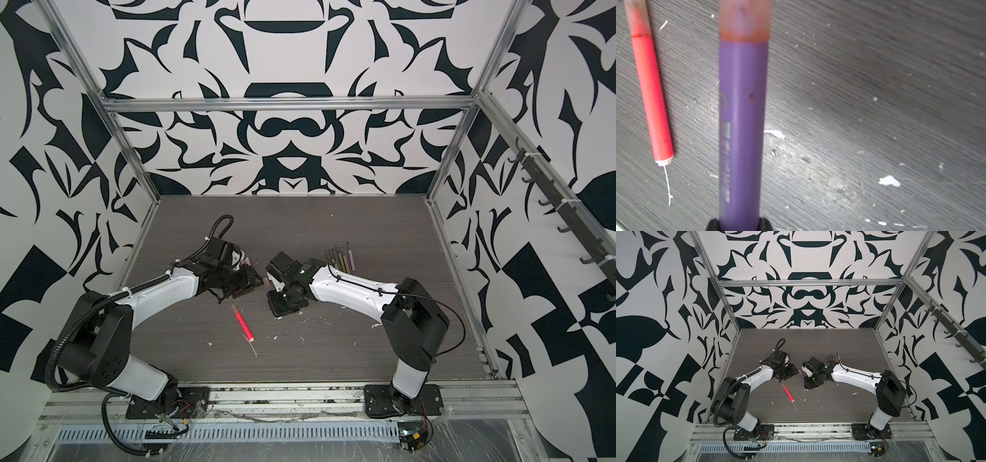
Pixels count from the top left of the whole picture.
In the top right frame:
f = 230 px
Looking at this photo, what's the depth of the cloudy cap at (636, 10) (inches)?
The cloudy cap at (636, 10) sits about 5.4 inches away.
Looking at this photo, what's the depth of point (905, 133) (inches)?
Point (905, 133) sits about 6.1 inches away.
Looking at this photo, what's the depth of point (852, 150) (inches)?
Point (852, 150) sits about 6.3 inches away.
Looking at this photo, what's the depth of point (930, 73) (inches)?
Point (930, 73) sits about 5.7 inches away.
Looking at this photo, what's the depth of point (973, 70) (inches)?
Point (973, 70) sits about 5.6 inches away.
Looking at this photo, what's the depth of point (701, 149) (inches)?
Point (701, 149) sits about 6.8 inches away.
